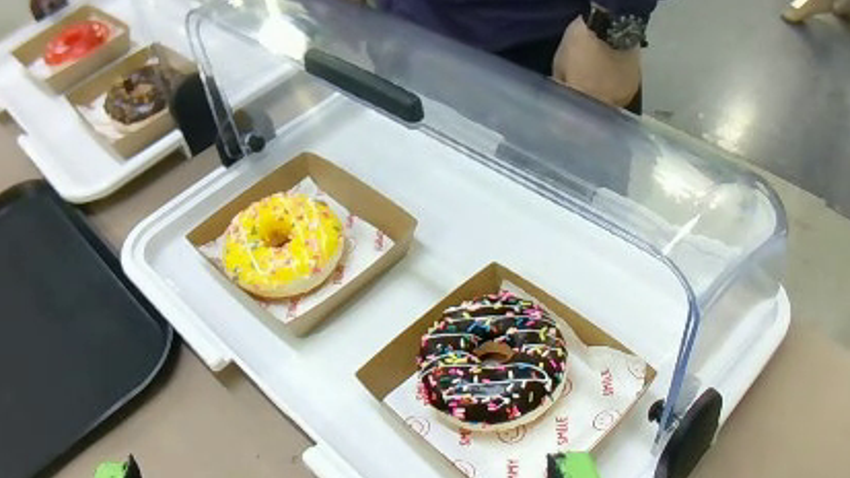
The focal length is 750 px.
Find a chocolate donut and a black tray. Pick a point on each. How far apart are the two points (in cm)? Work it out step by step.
Chocolate donut: at (494, 357), depth ~ 44.3 cm
Black tray: at (9, 340), depth ~ 57.9 cm
Difference in the image plane ~ 39.2 cm
Depth difference = 57.9 - 44.3 = 13.6 cm
Total distance = sqrt(difference in the image plane**2 + depth difference**2) = sqrt(39.2**2 + 13.6**2) = 41.5 cm
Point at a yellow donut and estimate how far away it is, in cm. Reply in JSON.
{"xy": [282, 244], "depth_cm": 56.6}
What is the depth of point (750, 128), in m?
1.90
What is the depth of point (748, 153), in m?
1.84
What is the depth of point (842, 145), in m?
1.79
